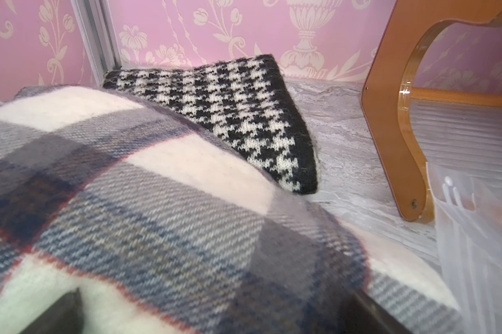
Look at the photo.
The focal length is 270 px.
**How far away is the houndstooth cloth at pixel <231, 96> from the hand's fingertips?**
21.4 cm.

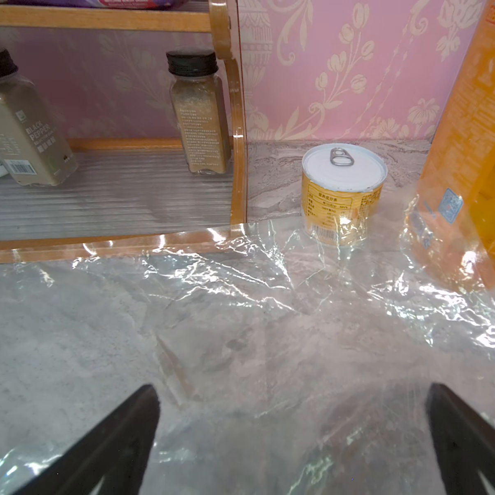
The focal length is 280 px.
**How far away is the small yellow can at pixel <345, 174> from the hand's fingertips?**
18.7 cm.

